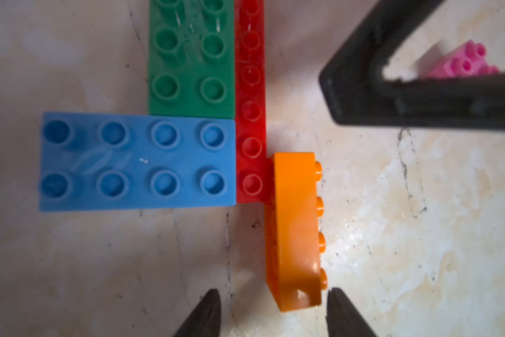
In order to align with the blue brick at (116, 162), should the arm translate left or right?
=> Left.
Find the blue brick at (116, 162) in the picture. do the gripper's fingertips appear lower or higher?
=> Lower.
